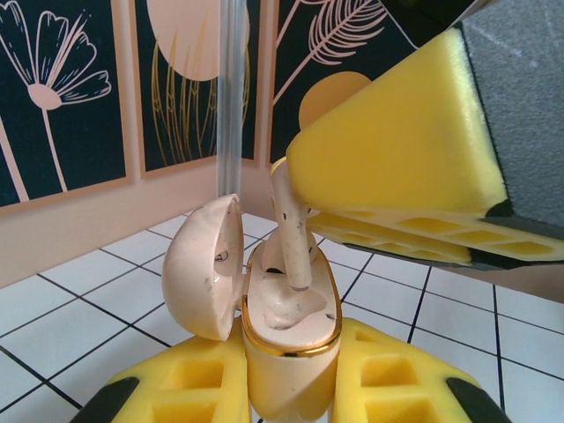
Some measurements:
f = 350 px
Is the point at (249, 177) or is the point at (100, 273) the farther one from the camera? The point at (249, 177)
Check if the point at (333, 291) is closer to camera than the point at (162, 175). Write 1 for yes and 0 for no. 1
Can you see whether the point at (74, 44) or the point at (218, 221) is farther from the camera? The point at (74, 44)
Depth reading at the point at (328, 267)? About 88 millimetres
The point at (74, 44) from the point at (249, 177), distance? About 441 millimetres
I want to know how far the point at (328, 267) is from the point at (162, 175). About 646 millimetres
